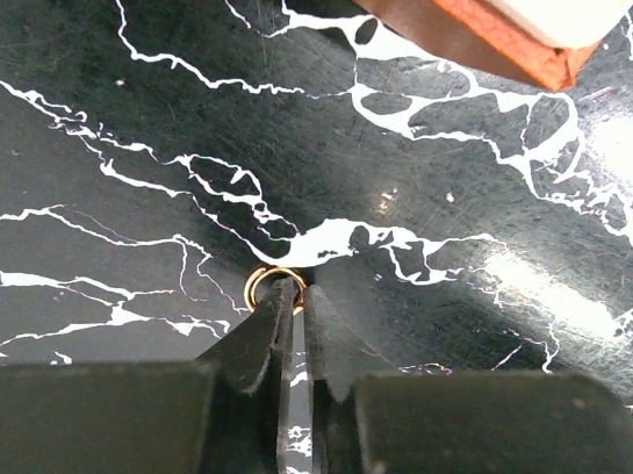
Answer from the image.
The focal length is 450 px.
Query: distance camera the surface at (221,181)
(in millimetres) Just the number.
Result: 133
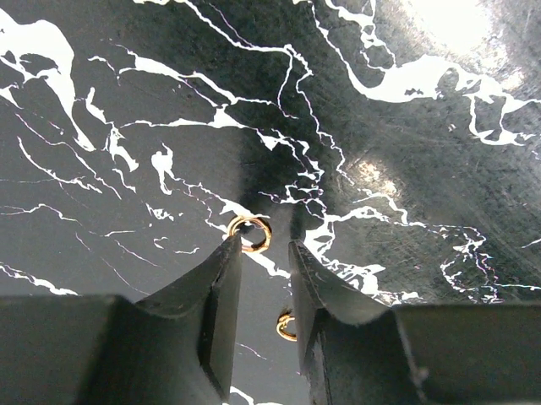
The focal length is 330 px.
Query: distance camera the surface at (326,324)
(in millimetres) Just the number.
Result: 70
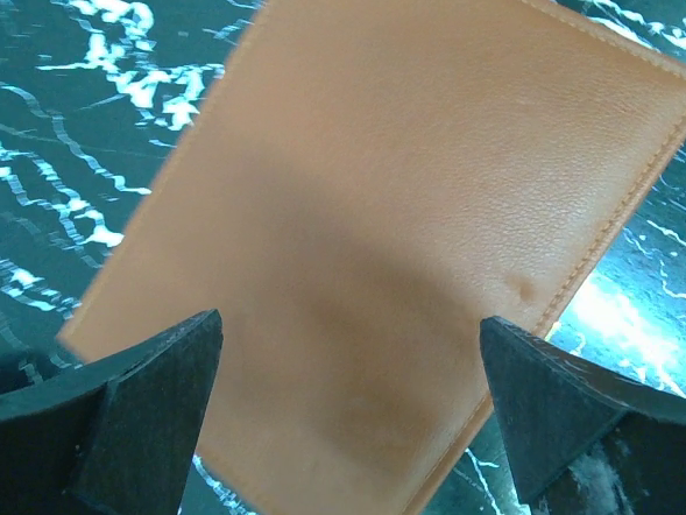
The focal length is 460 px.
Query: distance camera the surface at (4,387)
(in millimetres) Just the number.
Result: 321
